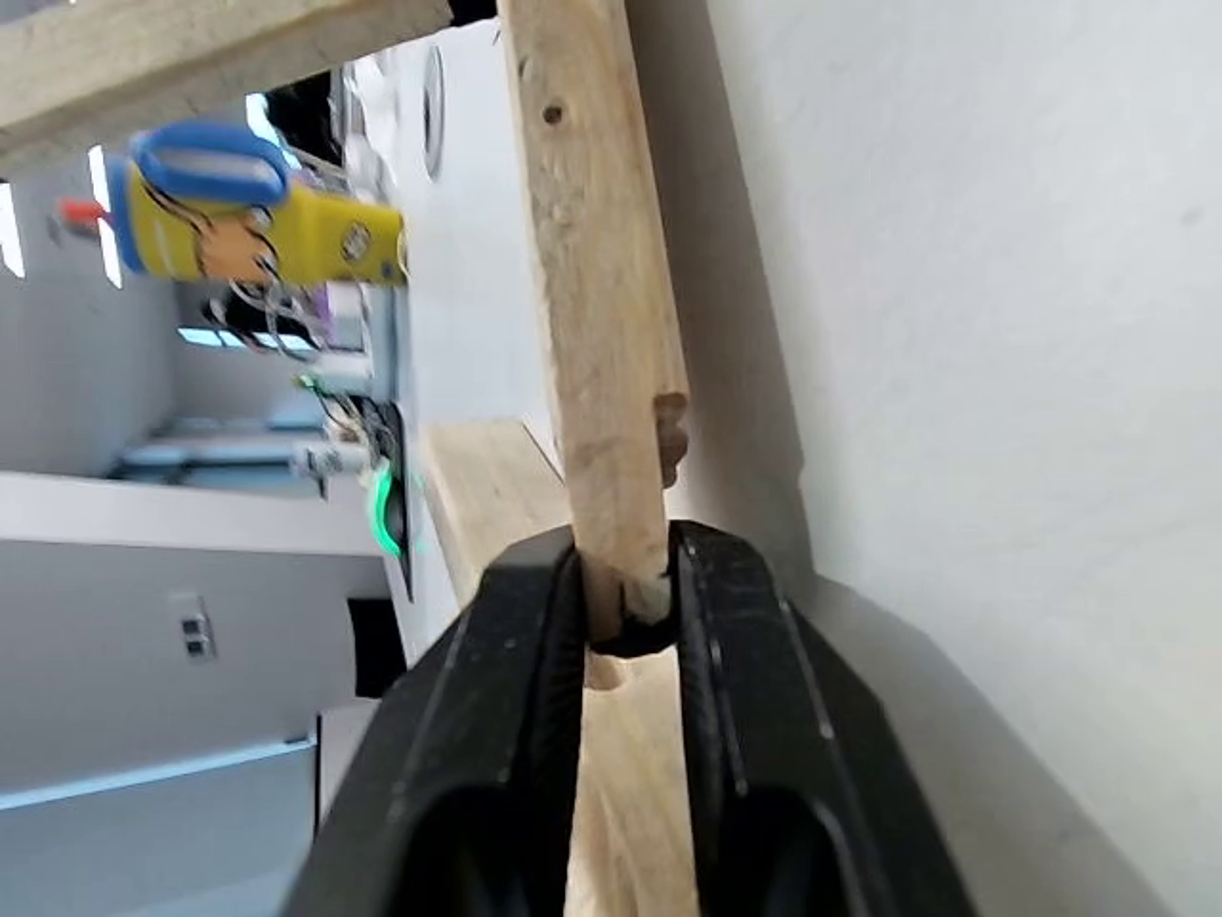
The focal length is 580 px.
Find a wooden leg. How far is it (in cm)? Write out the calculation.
Location: (602, 287)
Edge pixels: (548, 320), (674, 303)
Span in the image = √((674 - 548)² + (320 - 303)²) = 127 px
Physical span ≈ 2.0 cm
Depth = focal length · physical span / span in the image = 580 · 2.0 / 127 = 9.1 cm
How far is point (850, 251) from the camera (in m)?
0.08
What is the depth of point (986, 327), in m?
0.07
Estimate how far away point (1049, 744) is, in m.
0.07
